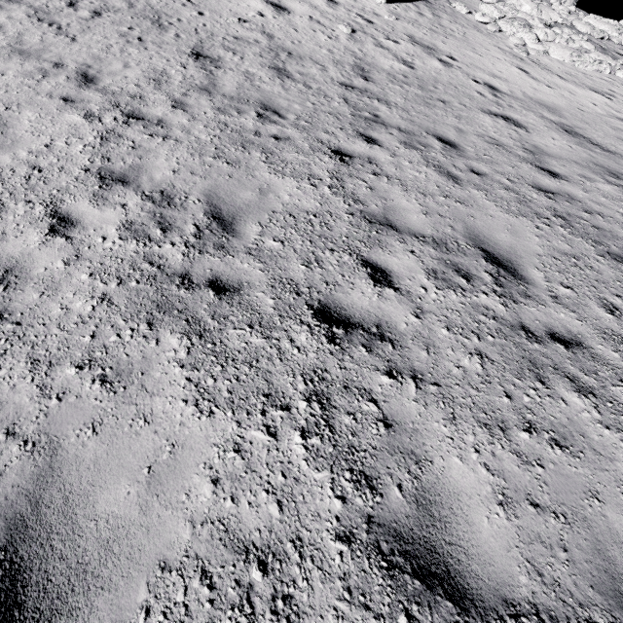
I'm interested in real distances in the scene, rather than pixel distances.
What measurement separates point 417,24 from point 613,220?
13136 millimetres

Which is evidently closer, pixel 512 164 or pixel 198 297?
pixel 198 297

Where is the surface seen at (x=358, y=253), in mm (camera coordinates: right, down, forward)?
(655, -804, 4324)

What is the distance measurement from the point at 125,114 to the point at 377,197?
202 inches

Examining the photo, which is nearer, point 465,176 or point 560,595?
point 560,595

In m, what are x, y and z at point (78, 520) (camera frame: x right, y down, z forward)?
(-1.56, 1.40, 2.09)

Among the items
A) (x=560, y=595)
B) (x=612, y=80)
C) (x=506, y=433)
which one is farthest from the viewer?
(x=612, y=80)

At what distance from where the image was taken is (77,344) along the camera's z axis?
2938mm

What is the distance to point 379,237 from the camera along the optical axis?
4613mm

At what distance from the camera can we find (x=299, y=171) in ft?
18.1

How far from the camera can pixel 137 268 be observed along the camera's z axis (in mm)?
3672

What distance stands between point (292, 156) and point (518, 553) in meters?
6.18

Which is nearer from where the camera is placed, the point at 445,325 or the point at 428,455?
the point at 428,455

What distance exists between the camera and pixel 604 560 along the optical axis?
229cm

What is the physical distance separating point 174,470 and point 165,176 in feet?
14.4

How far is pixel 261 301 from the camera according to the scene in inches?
140

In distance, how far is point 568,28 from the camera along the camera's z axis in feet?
57.1

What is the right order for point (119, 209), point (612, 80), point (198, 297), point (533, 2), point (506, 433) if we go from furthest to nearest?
point (533, 2)
point (612, 80)
point (119, 209)
point (198, 297)
point (506, 433)

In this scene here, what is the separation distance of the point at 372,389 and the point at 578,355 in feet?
8.53

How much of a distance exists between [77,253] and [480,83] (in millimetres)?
12917

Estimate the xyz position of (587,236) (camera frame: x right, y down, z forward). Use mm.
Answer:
(4762, -1302, 5375)

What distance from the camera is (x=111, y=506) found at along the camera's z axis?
2160mm

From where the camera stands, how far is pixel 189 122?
6160mm
